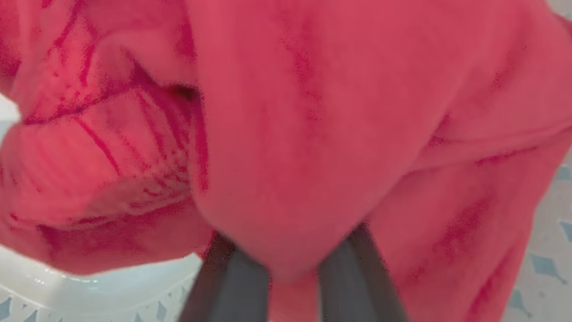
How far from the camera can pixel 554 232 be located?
0.14m

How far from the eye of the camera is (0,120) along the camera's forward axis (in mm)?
164

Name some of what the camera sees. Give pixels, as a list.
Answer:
- plain red cloth (332, 74)

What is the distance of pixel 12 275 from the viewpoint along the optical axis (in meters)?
0.17

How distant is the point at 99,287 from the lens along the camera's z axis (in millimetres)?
199

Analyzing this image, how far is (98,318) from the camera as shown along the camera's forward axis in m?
0.19

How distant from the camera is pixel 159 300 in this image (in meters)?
0.21

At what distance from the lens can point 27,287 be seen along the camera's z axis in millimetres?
177
